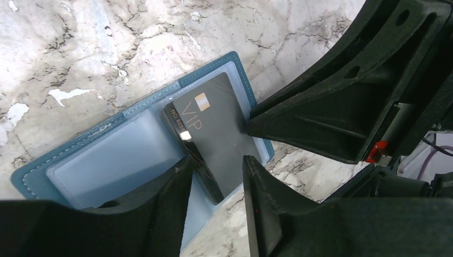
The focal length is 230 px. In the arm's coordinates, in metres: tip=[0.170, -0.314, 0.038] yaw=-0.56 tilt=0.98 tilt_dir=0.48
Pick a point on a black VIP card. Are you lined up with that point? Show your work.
Black VIP card: pixel (203, 115)
Spot straight below the gripper: (201, 155)
Error right in the image ≈ 0.002 m
Error up in the image ≈ 0.029 m
Image right, in the arm's axes = (cos(yaw), sin(yaw)) = (cos(-0.56), sin(-0.56)) = (0.847, -0.531)
Image up, in the arm's axes = (-sin(yaw), cos(yaw)) = (0.531, 0.847)
Move = error right · image right + error up · image up = 0.002 · (0.847, -0.531) + 0.029 · (0.531, 0.847) = (0.017, 0.024) m
Target = tip + move = (0.170, -0.314) + (0.017, 0.024) = (0.187, -0.290) m
Distance to move = √(0.017² + 0.024²) = 0.029 m
Lined up (within 0.02 m)? 0.029 ≥ 0.02, so no
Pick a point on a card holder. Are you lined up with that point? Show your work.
Card holder: pixel (95, 168)
Spot straight below the gripper: (201, 155)
Error right in the image ≈ -0.066 m
Error up in the image ≈ 0.000 m
Image right, in the arm's axes = (cos(yaw), sin(yaw)) = (cos(-0.56), sin(-0.56)) = (0.847, -0.531)
Image up, in the arm's axes = (-sin(yaw), cos(yaw)) = (0.531, 0.847)
Move = error right · image right + error up · image up = -0.066 · (0.847, -0.531) + 0.000 · (0.531, 0.847) = (-0.056, 0.035) m
Target = tip + move = (0.170, -0.314) + (-0.056, 0.035) = (0.114, -0.279) m
Distance to move = √((-0.056)² + 0.035²) = 0.066 m
Lined up (within 0.02 m)? 0.066 ≥ 0.02, so no
